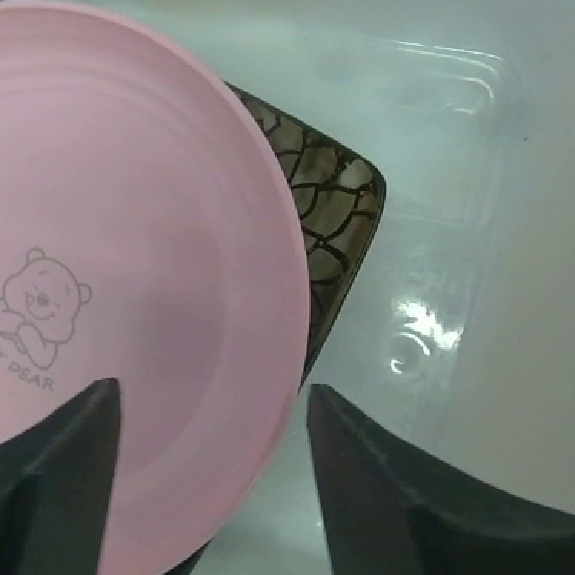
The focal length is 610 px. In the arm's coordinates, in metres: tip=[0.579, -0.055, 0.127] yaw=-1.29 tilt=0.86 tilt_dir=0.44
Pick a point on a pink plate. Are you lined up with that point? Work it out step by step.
Pink plate: pixel (37, 206)
Going straight down, the gripper lands at: (236, 378)
Offset right in the image ≈ -0.074 m
Offset up in the image ≈ 0.057 m
Image right, in the arm's axes = (cos(yaw), sin(yaw)) = (cos(-1.29), sin(-1.29)) = (0.277, -0.961)
Image up, in the arm's axes = (-sin(yaw), cos(yaw)) = (0.961, 0.277)
Move = offset right × image right + offset up × image up = -0.074 × (0.277, -0.961) + 0.057 × (0.961, 0.277) = (0.034, 0.087) m
Target = tip + move = (0.579, -0.055) + (0.034, 0.087) = (0.613, 0.032) m
Length of the move = √(0.034² + 0.087²) = 0.093 m
Lined up (within 0.02 m)? 0.093 ≥ 0.02, so no
